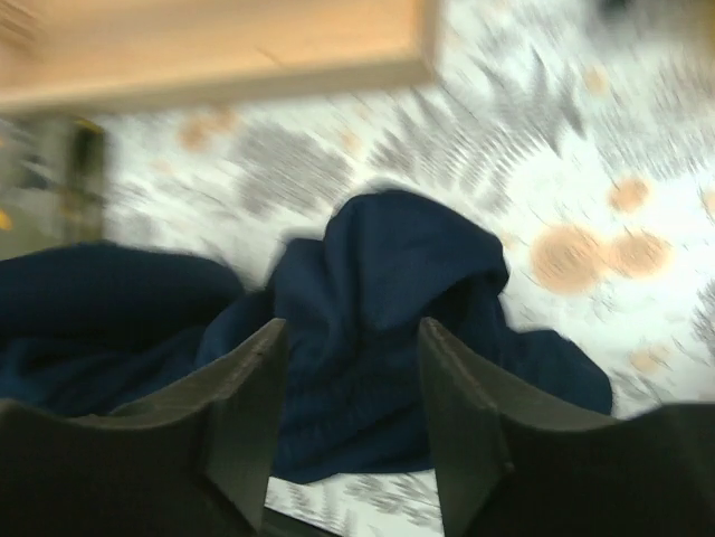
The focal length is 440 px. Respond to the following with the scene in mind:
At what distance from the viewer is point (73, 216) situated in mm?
479

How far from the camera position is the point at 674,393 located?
0.26 m

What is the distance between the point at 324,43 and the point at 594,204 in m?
0.26

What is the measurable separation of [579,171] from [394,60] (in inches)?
5.77

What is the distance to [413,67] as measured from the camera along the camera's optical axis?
31.1cm

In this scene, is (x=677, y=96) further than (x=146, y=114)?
No

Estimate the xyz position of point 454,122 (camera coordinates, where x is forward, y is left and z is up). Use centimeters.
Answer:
(32.9, -7.2, 11.3)

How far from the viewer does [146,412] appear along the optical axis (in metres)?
0.07

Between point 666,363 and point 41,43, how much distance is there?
74.7 centimetres

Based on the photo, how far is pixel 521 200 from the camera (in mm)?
306

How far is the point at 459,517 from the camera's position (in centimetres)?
7.8

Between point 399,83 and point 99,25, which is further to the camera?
point 99,25

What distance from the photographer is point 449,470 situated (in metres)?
0.09

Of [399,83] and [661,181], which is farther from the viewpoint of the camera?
[399,83]

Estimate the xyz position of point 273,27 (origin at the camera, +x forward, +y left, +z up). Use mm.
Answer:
(401, 78, 226)

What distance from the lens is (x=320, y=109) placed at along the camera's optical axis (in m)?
0.38

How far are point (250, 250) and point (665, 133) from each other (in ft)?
1.07
